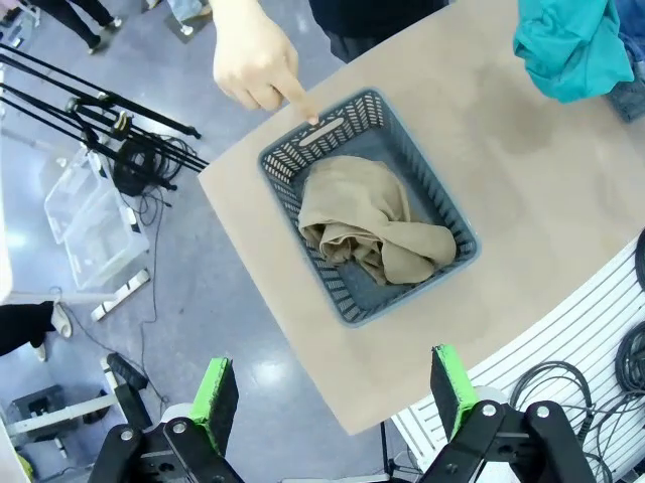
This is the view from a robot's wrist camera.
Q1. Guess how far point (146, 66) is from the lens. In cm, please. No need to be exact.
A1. about 195cm

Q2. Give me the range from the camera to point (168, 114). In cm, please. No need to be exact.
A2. about 184cm

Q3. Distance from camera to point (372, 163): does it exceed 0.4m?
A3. yes

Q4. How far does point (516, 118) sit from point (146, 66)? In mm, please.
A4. about 2202mm

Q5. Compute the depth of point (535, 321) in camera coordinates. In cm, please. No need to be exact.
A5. about 54cm

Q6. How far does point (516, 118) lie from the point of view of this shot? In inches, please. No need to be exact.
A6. about 23in

